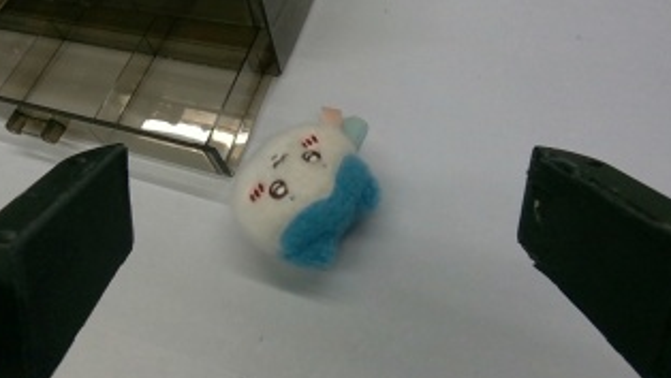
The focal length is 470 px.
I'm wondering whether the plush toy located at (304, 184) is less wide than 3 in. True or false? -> True
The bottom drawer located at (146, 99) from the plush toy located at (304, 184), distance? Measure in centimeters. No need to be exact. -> 13
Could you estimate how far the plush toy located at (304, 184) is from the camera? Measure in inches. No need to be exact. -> 7
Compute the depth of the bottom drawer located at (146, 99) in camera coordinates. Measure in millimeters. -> 269
